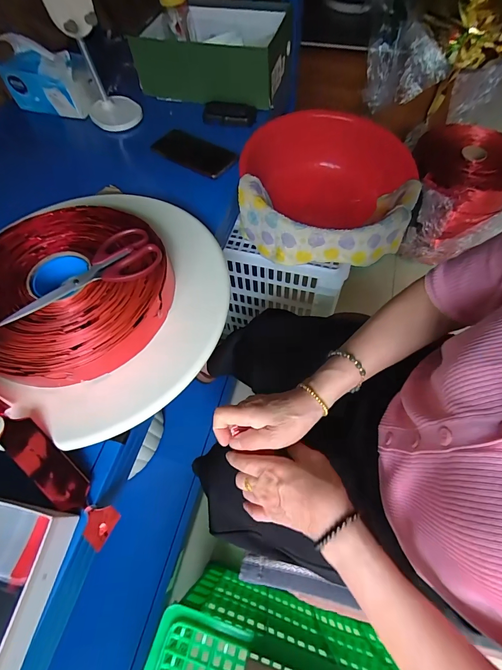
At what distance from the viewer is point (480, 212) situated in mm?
1053

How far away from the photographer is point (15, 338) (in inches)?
15.22

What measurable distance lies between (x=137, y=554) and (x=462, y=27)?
1776mm

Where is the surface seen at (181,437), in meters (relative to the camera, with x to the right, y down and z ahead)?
(-0.188, 0.279, 0.883)

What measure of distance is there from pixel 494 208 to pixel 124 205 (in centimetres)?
114.3

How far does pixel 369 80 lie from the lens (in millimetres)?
1188

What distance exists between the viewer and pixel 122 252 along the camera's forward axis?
0.431 meters

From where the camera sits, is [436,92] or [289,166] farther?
[436,92]

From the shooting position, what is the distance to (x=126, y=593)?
0.739m

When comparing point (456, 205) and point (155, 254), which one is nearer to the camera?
point (155, 254)

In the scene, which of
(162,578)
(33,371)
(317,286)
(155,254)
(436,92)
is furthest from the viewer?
(436,92)

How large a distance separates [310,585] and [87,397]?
15.05 inches

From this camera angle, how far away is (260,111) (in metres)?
0.679

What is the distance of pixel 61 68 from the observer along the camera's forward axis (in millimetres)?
662

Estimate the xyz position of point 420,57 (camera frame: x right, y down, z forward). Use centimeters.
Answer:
(55.2, -89.9, 103.5)

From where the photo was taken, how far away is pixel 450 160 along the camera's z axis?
3.386 ft

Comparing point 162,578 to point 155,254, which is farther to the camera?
point 162,578

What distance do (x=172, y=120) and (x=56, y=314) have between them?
536 millimetres

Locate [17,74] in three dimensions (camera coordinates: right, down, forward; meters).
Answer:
(-0.486, -0.544, 0.691)

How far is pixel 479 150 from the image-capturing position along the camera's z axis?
1064 millimetres

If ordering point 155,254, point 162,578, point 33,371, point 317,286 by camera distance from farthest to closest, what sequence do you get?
point 162,578
point 317,286
point 155,254
point 33,371

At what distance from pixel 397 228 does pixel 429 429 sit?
0.414 metres

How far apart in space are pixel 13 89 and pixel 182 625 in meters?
1.088
